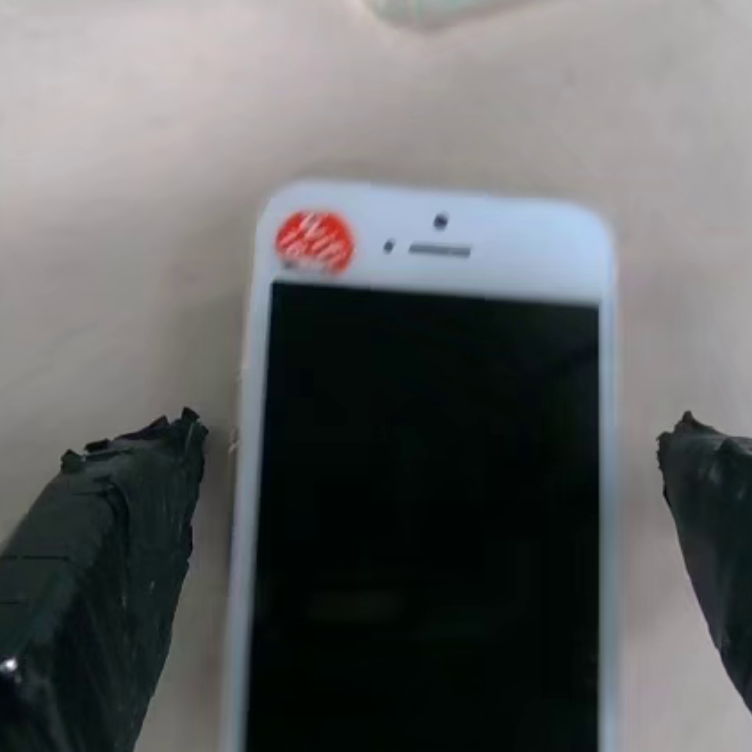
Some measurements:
<question>Measure the width of the small red sticker from the image.</question>
<answer>approximately 1.1 centimeters</answer>
<question>Could you estimate how far the small red sticker is from the camera?</question>
<answer>approximately 10.4 centimeters</answer>
